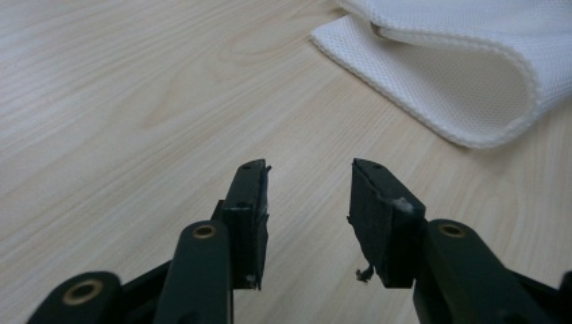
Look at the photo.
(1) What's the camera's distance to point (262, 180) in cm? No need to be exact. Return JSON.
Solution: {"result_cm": 9}
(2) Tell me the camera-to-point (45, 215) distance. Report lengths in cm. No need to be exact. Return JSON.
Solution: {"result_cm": 13}
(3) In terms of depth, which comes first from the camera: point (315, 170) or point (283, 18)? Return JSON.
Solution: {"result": "point (315, 170)"}
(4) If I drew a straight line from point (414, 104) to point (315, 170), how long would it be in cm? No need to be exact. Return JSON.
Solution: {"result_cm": 9}
